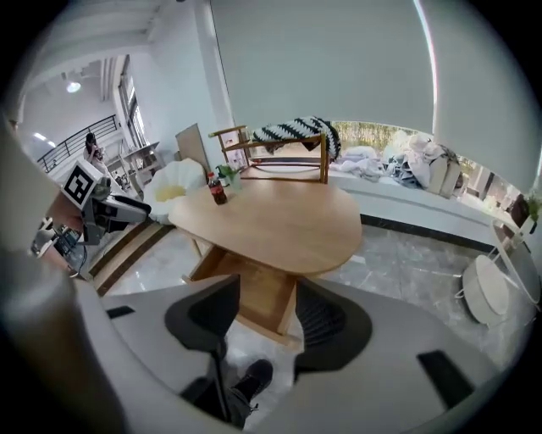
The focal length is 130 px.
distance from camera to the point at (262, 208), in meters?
The camera is 0.532 m from the point at (262, 208).
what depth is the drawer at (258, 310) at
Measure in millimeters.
About 326 mm.
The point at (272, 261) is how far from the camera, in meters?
Approximately 0.329 m.
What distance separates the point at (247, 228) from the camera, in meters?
About 0.451 m from the camera.
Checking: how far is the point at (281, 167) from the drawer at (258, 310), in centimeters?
Straight line: 94.1 cm.
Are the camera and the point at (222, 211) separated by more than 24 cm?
Yes.
